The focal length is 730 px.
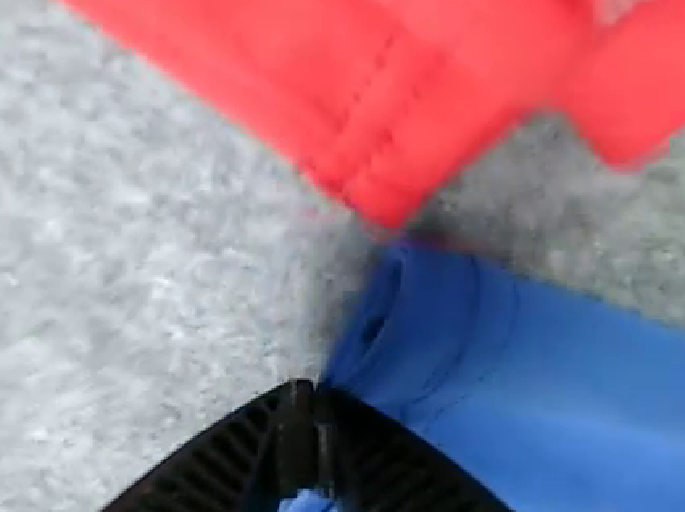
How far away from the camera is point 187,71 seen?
0.299ft

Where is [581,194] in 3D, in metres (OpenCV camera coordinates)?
(0.035, -0.009, 0.109)

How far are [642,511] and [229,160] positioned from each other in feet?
0.336

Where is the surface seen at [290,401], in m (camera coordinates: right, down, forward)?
(-0.009, 0.024, 0.121)

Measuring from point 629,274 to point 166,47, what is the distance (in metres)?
0.077

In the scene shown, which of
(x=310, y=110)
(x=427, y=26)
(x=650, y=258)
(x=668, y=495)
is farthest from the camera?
(x=668, y=495)

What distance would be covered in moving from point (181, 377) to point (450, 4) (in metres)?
0.087

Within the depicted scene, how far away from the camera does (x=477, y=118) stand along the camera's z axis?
9.4 centimetres

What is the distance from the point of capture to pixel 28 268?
0.386 ft

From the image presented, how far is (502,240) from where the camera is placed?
0.113m

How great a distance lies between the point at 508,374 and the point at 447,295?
0.019m

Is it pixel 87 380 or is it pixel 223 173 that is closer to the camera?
pixel 223 173

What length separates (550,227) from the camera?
0.367 feet

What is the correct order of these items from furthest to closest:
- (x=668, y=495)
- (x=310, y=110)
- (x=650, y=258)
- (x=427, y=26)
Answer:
(x=668, y=495), (x=650, y=258), (x=310, y=110), (x=427, y=26)

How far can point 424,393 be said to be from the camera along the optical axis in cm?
12.5

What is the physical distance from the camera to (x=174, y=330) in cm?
12.4

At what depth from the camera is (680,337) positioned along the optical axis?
120 mm

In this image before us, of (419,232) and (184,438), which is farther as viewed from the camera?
(184,438)

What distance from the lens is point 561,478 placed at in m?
0.135

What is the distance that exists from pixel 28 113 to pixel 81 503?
3.38 inches

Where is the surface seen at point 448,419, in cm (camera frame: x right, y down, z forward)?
(1.9, 2.9, 12.8)

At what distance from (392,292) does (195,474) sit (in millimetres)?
41

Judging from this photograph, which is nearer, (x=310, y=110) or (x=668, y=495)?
(x=310, y=110)
